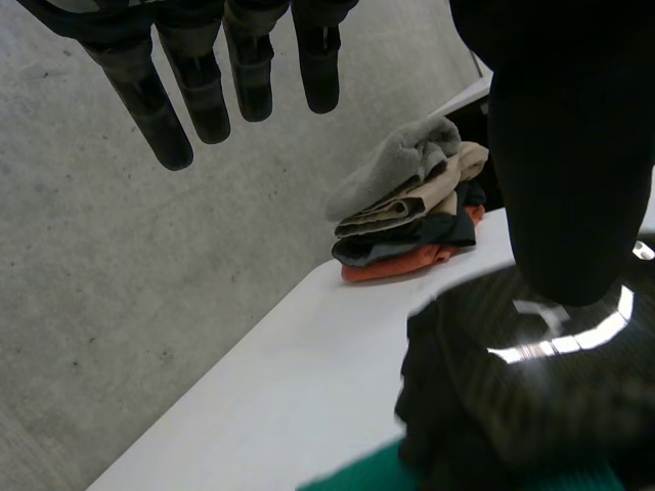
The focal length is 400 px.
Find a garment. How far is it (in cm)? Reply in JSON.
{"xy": [422, 143], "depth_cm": 58.2}
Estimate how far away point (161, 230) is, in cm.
73.1
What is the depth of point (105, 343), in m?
0.62
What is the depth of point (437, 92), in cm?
190.0
